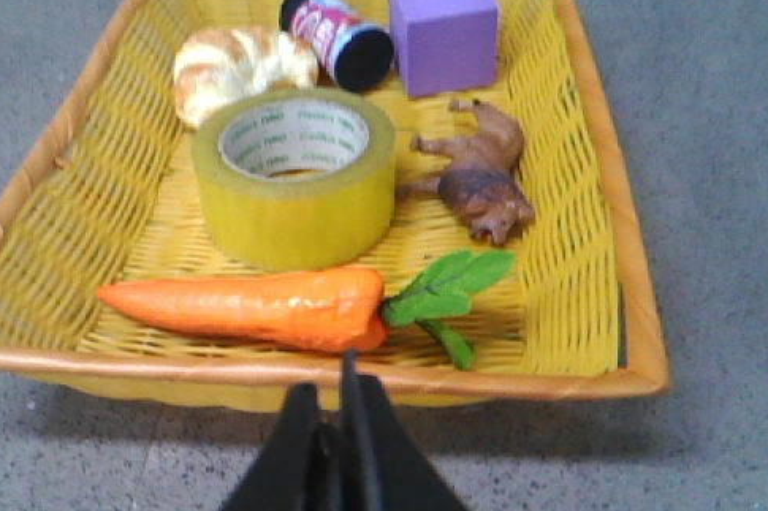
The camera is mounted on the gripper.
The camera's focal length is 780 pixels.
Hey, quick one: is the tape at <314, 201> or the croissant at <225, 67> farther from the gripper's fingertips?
croissant

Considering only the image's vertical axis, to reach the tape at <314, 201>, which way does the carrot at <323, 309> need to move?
up

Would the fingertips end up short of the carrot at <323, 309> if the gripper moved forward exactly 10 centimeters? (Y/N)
Y

